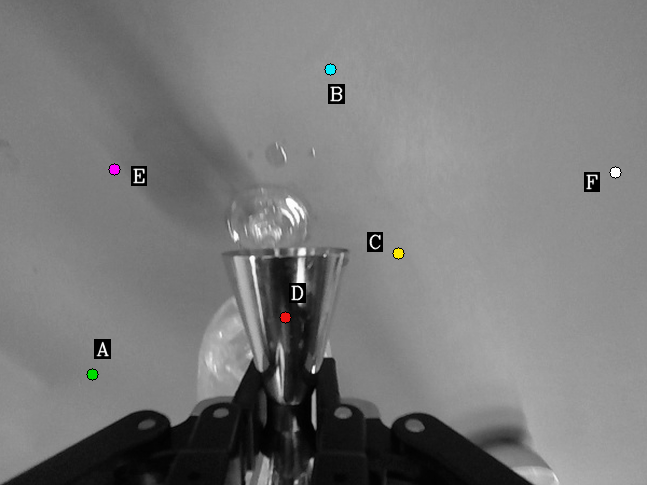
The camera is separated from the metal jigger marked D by 5.0 inches.
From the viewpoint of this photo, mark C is 15.3 inches away.
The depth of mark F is 14.1 inches.
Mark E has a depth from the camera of 12.3 inches.
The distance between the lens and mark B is 11.2 inches.
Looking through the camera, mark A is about 17.6 inches away.
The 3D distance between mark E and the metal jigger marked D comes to 9.8 inches.
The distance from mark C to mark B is 7.0 inches.
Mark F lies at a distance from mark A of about 21.6 inches.
